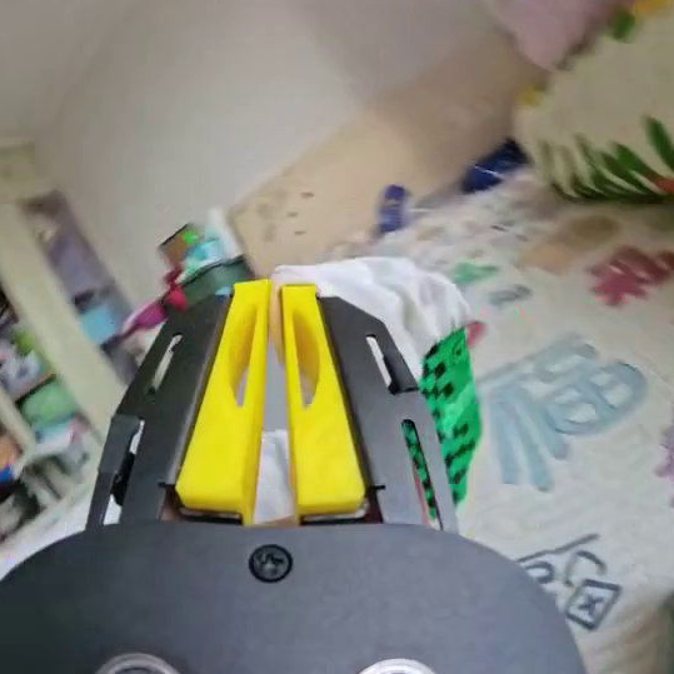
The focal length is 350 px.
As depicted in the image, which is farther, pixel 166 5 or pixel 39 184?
pixel 39 184

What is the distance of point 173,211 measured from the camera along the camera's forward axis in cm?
409.9

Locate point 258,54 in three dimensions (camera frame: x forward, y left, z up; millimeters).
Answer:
(3141, 774, 3204)

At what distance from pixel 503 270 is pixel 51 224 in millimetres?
5944

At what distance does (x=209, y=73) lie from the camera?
129.41 inches

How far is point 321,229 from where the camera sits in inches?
148.49

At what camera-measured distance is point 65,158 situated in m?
3.98

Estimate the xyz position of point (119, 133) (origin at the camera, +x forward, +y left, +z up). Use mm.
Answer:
(3722, 2944, 2804)

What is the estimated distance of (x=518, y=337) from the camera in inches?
34.35

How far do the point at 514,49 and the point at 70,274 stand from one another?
6614 mm

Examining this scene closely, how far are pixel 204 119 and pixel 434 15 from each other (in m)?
2.95

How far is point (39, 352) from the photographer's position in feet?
11.76

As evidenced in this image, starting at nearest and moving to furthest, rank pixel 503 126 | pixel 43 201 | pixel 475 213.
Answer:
pixel 475 213 < pixel 503 126 < pixel 43 201

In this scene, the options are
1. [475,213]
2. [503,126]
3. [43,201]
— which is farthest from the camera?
[43,201]

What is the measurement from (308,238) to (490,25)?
124.18 inches

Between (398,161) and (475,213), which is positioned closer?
(475,213)

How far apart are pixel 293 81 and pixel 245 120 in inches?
28.45

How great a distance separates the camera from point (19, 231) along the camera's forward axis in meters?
3.55

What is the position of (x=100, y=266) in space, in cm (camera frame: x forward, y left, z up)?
(461.3, 366.5, 103.3)

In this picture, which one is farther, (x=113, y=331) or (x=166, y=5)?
(x=113, y=331)

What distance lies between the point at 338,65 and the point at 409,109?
0.92m

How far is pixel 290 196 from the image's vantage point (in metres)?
3.77

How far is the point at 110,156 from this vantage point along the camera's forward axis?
3887 millimetres
